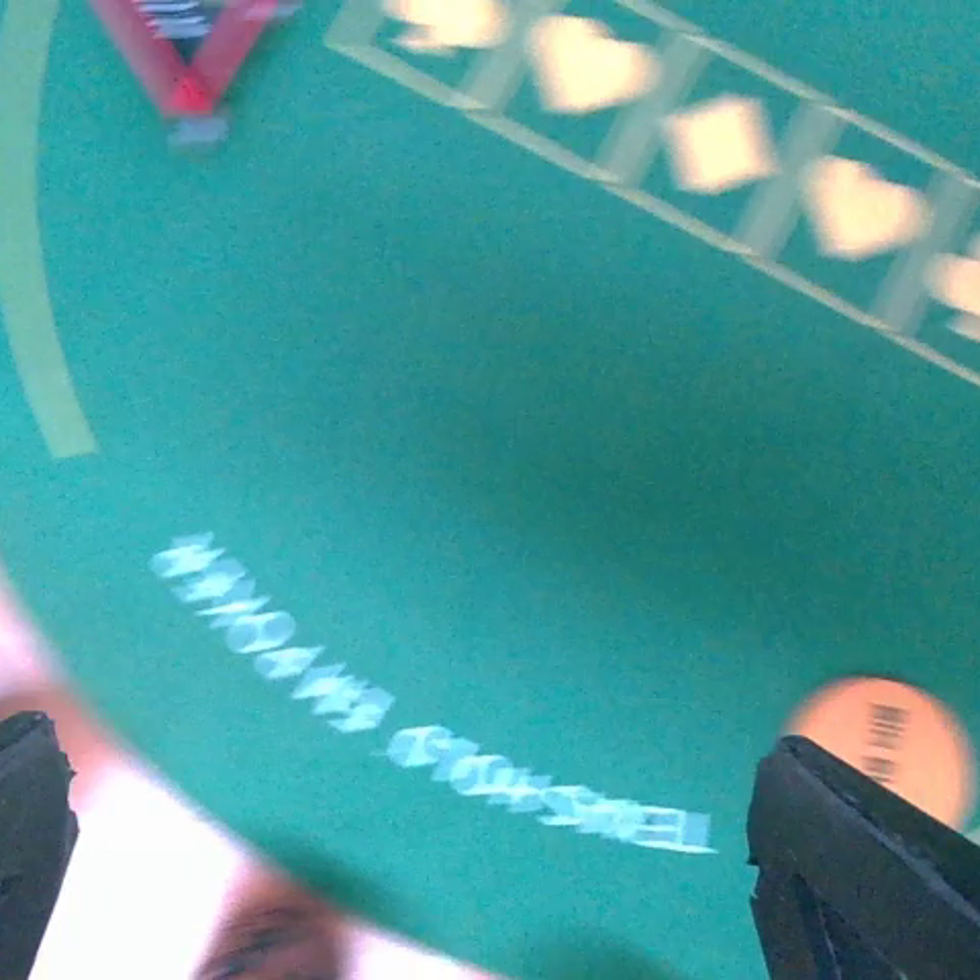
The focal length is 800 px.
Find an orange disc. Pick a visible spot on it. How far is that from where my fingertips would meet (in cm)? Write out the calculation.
Where the fingertips would meet: pixel (418, 772), depth ≈ 9.5 cm
Orange disc: pixel (883, 725), depth ≈ 21.8 cm
Ahead = object depth − fingertip depth = 21.8 − 9.5 = 12.3 cm
Right of the fingertips ≈ 12.9 cm
Down from the fingertips ≈ 3.1 cm
Total distance = √(ahead² + right² + down²) = √(12.3² + 12.9² + 3.1²) = 18.1 cm
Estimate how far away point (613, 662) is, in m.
0.220
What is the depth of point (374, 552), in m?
0.221
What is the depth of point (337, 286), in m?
0.228
